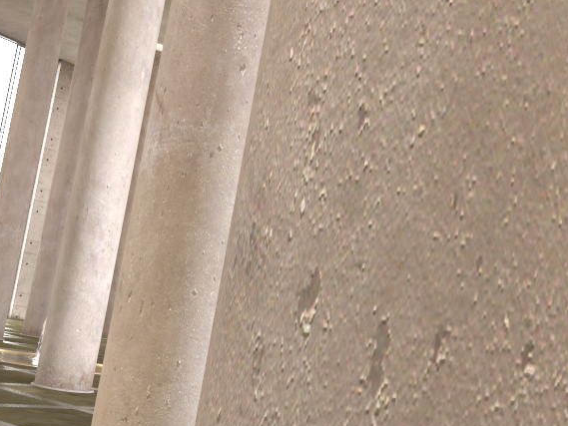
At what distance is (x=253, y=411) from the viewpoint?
1.23 meters

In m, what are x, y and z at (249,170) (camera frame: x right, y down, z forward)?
(-0.05, -0.07, 1.41)

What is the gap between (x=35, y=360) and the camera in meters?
17.2

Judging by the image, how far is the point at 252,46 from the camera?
6335 mm

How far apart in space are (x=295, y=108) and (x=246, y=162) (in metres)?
0.17

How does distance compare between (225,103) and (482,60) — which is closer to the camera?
(482,60)

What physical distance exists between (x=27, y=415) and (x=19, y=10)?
953 inches

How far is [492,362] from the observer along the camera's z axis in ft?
3.61

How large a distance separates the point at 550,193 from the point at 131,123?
41.1ft

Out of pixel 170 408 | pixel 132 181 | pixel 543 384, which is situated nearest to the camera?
pixel 543 384

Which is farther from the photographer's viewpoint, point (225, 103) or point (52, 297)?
point (52, 297)

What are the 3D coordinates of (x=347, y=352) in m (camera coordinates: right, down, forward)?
(0.08, 0.18, 1.15)

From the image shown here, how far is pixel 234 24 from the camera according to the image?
6.28 m

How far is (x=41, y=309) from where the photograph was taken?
82.8ft

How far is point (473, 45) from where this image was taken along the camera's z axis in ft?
3.83

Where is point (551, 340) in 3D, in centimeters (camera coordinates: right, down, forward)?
(34, 16, 111)

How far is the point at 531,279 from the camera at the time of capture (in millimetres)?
1117

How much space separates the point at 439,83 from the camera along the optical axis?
3.85 feet

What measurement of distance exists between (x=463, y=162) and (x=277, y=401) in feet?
1.34

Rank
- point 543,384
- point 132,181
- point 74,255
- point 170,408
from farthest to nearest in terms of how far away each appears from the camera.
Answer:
point 132,181, point 74,255, point 170,408, point 543,384

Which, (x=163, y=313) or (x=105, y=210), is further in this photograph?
(x=105, y=210)

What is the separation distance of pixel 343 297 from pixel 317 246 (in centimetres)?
8

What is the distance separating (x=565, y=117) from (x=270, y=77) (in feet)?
1.56
